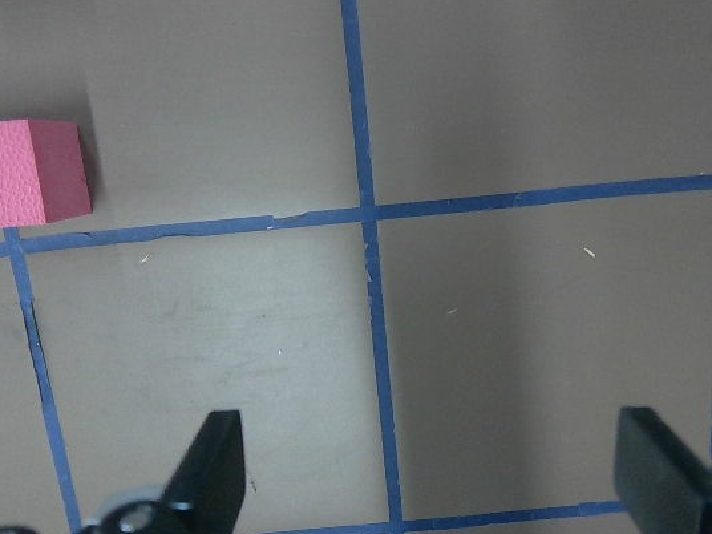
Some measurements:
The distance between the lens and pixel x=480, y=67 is 15.5 in.
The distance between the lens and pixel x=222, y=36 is 15.5 in.
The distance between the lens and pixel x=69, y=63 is 15.8 in.
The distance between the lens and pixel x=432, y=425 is 17.6 in.
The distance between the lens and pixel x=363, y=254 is 16.6 in.
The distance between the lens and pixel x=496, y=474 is 17.9 in.
